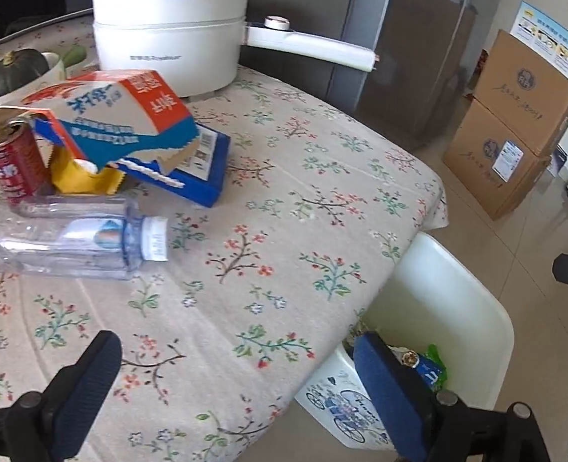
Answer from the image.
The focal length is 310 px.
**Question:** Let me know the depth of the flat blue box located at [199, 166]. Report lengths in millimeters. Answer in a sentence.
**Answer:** Relative to the camera, the flat blue box located at [199, 166] sits at a depth of 255 mm.

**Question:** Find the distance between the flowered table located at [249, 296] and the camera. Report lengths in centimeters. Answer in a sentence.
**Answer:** Seen from the camera, the flowered table located at [249, 296] lies at a depth of 22.1 cm.

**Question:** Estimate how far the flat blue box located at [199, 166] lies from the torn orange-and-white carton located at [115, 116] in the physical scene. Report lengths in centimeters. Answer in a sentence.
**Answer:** The torn orange-and-white carton located at [115, 116] and the flat blue box located at [199, 166] are 9.3 cm apart.

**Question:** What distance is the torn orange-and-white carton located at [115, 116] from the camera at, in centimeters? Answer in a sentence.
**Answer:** In this image, the depth of the torn orange-and-white carton located at [115, 116] is roughly 17.3 cm.

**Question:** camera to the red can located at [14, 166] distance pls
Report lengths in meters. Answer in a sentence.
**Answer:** The z-distance from the camera to the red can located at [14, 166] is 0.183 m.

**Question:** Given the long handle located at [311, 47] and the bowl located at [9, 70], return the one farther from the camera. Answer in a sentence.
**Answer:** Depth comparison of the long handle located at [311, 47] and the bowl located at [9, 70]: the farther is the long handle.

